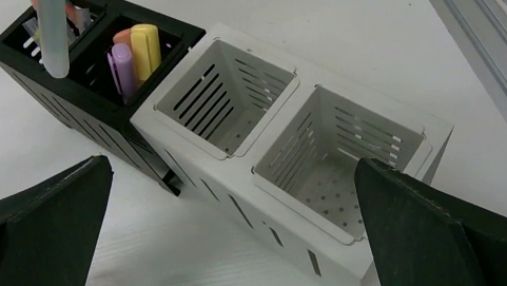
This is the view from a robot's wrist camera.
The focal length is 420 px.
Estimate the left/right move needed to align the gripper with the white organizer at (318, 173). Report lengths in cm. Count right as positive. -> +7
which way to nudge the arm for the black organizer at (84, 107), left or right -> left
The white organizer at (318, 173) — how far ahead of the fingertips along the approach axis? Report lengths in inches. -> 4
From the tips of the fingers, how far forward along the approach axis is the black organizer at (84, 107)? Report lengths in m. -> 0.13
